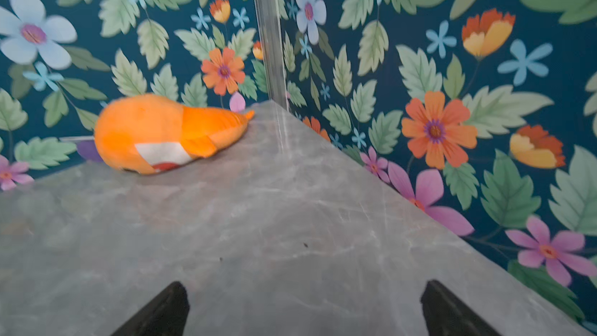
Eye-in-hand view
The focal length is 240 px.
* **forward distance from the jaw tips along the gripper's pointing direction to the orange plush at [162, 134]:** 0.223 m
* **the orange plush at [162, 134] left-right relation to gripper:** Left
